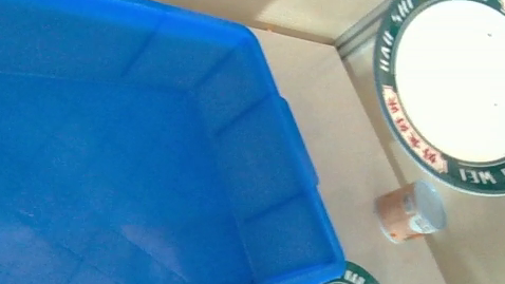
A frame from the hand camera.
How much is the width of the small beige cup? Just about 94mm.
From where the camera stands, is the bin or the small beige cup closer? The bin is the nearer one.
I need the actual distance from the bin at (287, 149) to the small beige cup at (409, 212), not the on-screen one. It's about 285mm.
